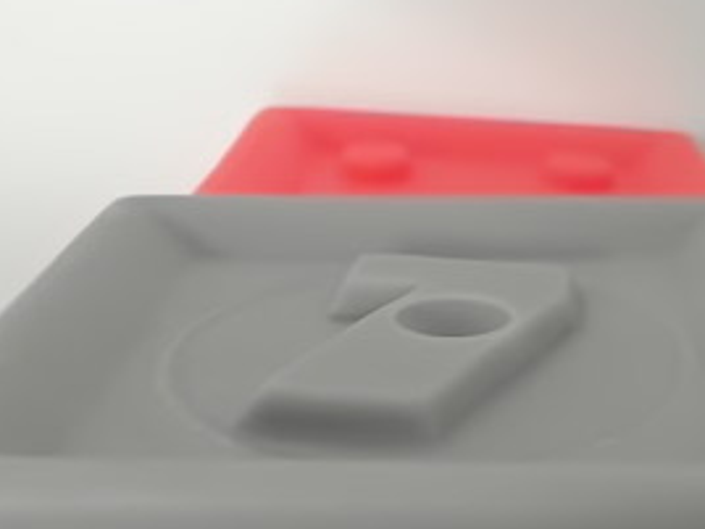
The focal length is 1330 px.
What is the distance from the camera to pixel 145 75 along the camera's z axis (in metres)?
0.164

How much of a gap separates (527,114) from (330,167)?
32mm

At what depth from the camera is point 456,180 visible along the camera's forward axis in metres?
0.141

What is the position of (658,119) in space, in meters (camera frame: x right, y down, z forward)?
(0.037, -0.018, 0.160)

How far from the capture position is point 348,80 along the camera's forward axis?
16.2 centimetres

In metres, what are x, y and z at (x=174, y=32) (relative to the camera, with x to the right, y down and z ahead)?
(-0.021, -0.028, 0.162)

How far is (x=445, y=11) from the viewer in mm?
158

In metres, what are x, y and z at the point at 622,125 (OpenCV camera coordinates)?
(0.033, -0.017, 0.160)

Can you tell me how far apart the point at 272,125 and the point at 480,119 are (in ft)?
0.083

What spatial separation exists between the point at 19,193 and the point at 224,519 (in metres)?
0.111

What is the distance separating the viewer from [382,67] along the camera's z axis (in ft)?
0.529

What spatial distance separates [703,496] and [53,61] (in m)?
0.119

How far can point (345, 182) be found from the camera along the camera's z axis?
0.449ft

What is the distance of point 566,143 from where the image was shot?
0.154m

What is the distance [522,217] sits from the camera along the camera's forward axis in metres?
0.110

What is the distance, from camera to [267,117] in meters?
0.159
